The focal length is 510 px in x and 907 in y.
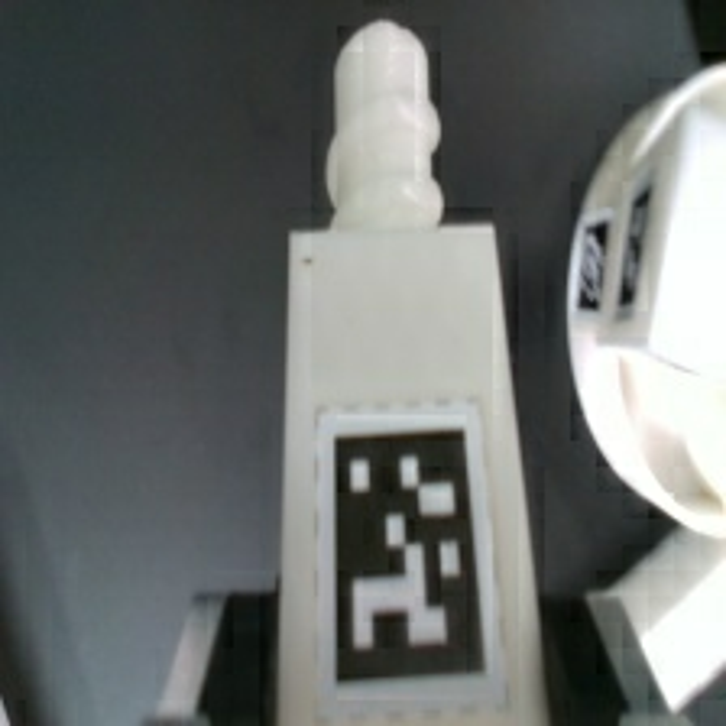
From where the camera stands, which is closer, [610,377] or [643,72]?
[610,377]

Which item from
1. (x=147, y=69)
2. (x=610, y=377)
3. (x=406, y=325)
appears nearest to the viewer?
(x=406, y=325)

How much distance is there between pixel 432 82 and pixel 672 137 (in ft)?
0.332

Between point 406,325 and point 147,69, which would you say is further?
point 147,69

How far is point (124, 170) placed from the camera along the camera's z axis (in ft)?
0.703

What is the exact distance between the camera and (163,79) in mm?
214

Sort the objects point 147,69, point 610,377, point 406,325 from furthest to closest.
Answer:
point 147,69 > point 610,377 > point 406,325

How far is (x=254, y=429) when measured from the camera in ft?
0.712

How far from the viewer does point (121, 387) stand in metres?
0.215

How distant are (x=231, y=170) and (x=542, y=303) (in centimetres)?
13.6

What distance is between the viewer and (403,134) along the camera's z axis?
0.313ft

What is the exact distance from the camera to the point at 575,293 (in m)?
0.216

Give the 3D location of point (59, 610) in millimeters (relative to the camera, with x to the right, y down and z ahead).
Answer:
(-129, 60, 216)

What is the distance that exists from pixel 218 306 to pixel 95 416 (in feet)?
0.188

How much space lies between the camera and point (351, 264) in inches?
3.40

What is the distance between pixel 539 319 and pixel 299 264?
159 mm

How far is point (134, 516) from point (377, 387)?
0.172m

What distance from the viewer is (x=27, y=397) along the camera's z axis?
214 mm

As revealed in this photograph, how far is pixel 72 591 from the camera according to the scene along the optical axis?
0.216m

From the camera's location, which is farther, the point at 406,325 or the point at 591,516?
the point at 591,516

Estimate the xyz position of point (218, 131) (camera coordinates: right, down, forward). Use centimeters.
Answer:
(-6.3, -5.3, 21.5)

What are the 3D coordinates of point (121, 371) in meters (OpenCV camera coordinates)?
(-0.103, 0.003, 0.215)

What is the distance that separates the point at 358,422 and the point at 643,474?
0.159 meters
